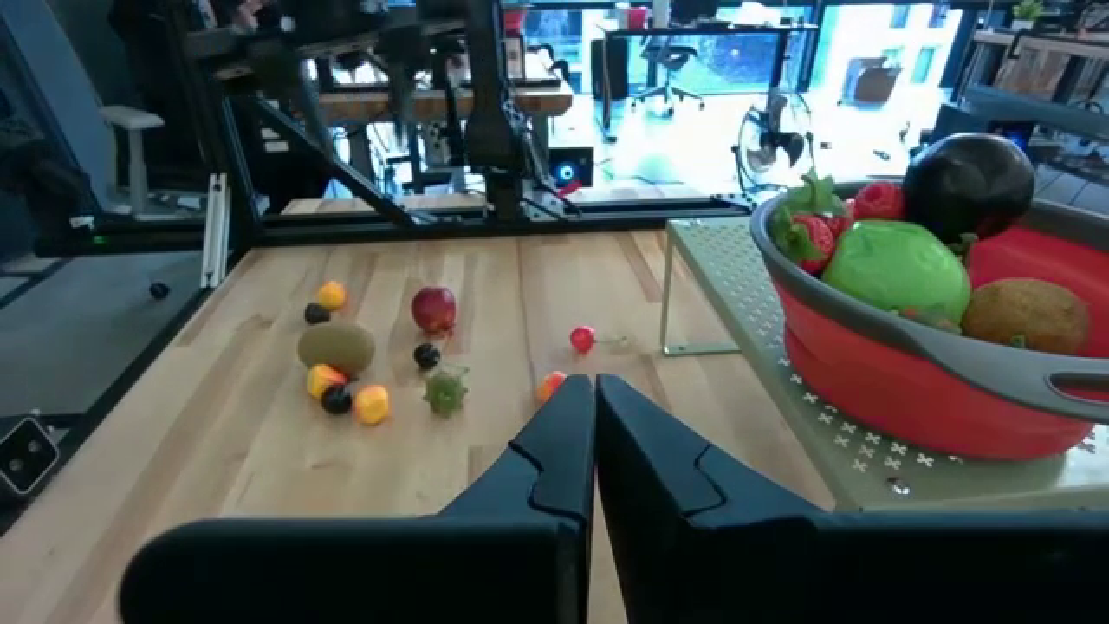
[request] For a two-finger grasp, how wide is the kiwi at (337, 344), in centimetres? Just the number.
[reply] 4.3
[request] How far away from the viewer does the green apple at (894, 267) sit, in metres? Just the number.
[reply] 0.255
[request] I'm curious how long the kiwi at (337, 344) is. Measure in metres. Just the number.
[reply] 0.066
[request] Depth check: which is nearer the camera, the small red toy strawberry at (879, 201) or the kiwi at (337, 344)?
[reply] small red toy strawberry
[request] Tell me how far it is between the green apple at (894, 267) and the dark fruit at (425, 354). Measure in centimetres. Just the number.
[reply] 39.5
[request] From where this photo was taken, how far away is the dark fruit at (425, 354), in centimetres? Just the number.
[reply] 53.2
